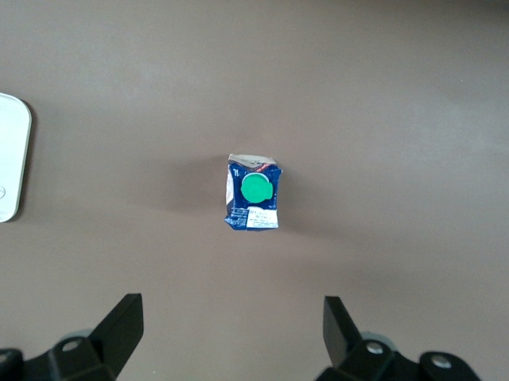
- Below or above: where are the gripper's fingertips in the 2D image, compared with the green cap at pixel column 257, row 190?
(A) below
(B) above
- (A)
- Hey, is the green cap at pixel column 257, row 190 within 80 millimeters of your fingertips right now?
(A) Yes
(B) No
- (B)
